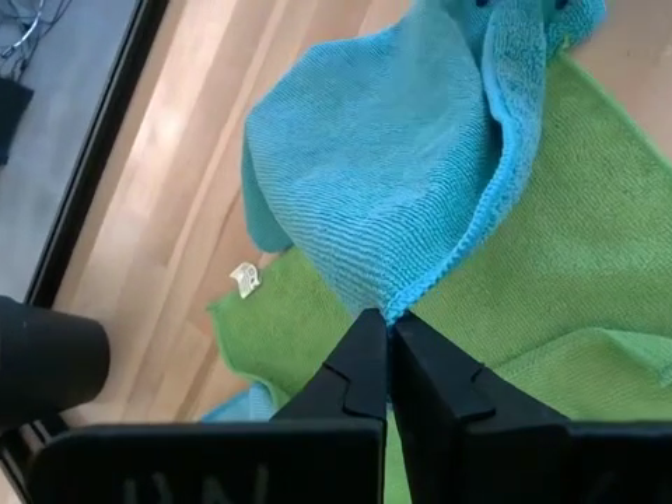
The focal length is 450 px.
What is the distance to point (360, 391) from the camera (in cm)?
6.7

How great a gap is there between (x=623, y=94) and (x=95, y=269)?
17.94 inches

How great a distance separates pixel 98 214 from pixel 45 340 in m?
0.148

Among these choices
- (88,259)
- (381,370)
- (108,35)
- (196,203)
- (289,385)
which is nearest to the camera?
(381,370)

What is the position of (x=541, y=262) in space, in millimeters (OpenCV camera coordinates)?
(111, 6, 243)

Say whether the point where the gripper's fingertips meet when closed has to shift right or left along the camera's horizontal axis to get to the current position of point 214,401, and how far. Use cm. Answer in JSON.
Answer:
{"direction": "left", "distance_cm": 10.4}

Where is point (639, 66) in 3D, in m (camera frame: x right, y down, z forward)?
(0.158, -0.097, 0.233)

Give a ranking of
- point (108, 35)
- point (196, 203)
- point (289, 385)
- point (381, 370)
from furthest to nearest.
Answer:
point (108, 35)
point (196, 203)
point (289, 385)
point (381, 370)

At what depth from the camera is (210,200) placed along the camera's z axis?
0.381m

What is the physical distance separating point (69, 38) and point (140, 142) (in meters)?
2.422

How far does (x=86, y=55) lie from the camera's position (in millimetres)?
2201

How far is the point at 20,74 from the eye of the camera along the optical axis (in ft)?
8.233

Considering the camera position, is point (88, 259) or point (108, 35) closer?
point (88, 259)

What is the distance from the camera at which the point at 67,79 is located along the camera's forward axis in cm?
225.8

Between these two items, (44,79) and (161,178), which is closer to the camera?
(161,178)

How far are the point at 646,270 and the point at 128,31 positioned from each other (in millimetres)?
485

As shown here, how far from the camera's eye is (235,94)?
1.263ft

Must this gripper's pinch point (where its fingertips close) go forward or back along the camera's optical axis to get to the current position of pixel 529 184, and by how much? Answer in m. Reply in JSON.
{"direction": "forward", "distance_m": 0.143}

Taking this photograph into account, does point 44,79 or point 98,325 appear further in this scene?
point 44,79

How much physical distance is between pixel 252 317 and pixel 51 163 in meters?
2.373

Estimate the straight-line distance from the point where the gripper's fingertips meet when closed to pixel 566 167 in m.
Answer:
0.188

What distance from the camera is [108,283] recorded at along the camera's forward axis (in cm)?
43.7

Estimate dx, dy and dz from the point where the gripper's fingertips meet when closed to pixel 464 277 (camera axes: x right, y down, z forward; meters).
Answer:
(0.063, -0.005, 0.154)

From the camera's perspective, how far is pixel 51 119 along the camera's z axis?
2.292 meters

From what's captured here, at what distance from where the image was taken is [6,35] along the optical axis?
2500 mm

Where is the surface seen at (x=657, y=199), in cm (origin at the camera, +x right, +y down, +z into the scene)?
(15.8, -2.6, 22.0)
